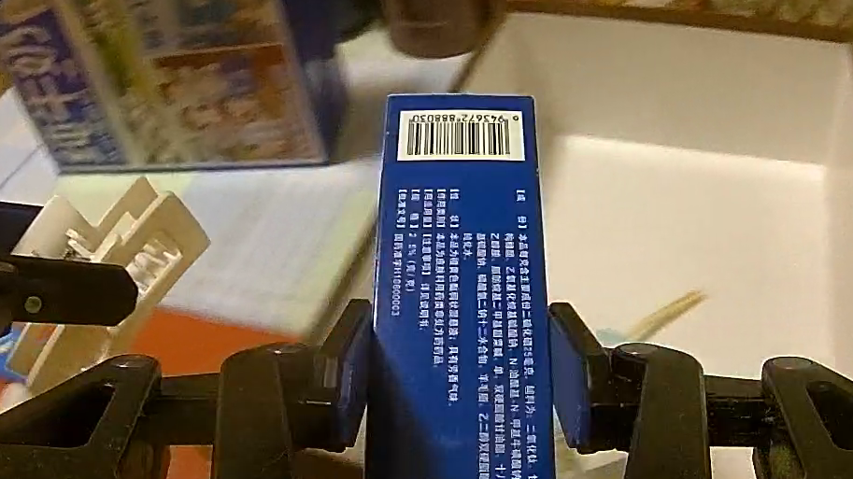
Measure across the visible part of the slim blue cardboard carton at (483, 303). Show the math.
Actual size ≈ 3.4 cm
Edge pixels: (373, 305), (546, 302)
Size in the image = √((546 − 373)² + (305 − 302)²) = 173 px
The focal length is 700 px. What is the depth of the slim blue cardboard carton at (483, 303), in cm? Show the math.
Distance = focal length × actual size / size in the image = 700 × 3.4 / 173 = 13.8 cm
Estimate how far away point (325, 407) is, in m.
0.09
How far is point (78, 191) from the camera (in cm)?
56.0
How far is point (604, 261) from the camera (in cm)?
43.8
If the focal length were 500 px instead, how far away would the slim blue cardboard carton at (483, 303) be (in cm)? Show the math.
Distance = focal length × actual size / size in the image = 500 × 3.4 / 173 = 9.8 cm
